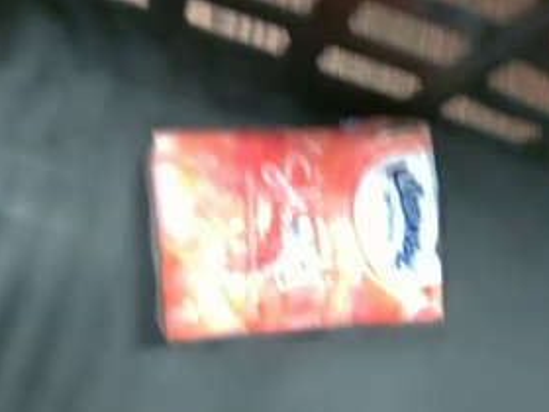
**Question:** How far from the camera would you say the spot at <420, 40> is (mm)? No need to be exact.
**Answer:** 146

**Question:** Camera-to-spot at <316, 275> range (mm)? No need to be exact.
**Answer:** 160

**Question:** How much distance lies between the spot at <377, 203> and the spot at <420, 40>, point to point (mm)? No need to be exact.
**Answer:** 41

